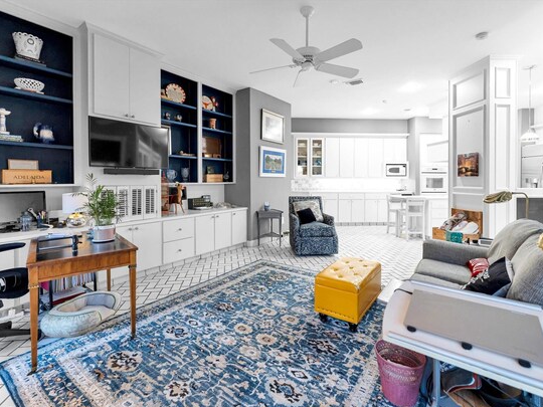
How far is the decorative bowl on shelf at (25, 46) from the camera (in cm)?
294.3
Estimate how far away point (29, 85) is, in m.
2.979
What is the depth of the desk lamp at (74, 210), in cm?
295.3
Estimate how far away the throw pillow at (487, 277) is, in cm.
171.0
